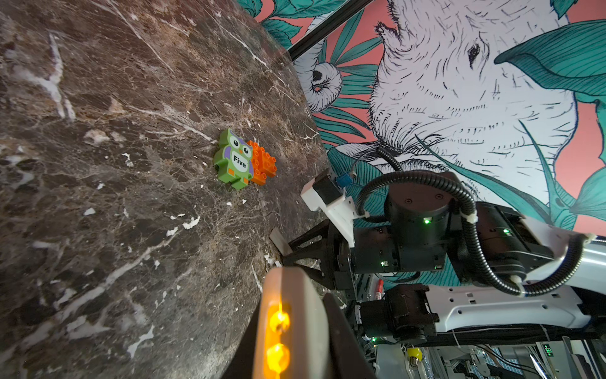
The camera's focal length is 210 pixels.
> Does the green owl block at (234,154) measure less than 9.2 cm from side to side? Yes or no?
Yes
> Distance of the green owl block at (234,154) from the lens? I need it in cm.
Around 28.4 cm
